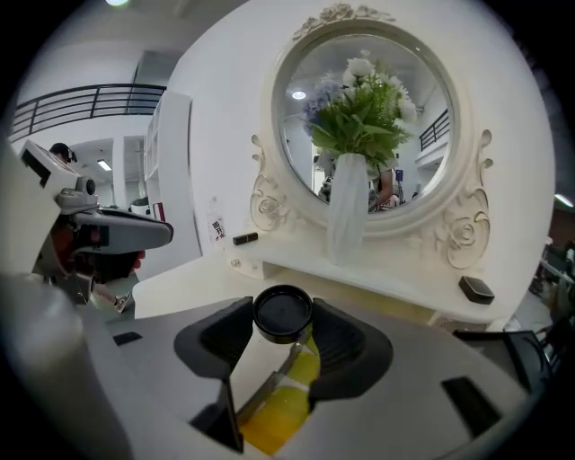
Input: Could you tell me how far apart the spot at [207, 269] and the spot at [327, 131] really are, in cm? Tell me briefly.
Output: I'd say 48.9 cm.
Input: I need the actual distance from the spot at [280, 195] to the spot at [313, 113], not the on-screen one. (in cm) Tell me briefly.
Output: Somewhere around 22.9 cm.
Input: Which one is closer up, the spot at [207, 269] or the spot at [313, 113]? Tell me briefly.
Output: The spot at [313, 113].
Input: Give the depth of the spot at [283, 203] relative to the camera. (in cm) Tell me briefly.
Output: Approximately 38.5 cm.
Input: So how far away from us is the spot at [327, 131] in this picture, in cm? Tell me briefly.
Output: 19.6 cm from the camera.
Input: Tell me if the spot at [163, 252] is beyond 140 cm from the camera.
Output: No
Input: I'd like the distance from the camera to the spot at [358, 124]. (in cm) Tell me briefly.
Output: About 15.9 cm.
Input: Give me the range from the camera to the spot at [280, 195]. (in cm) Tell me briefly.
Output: It's 37.9 cm away.
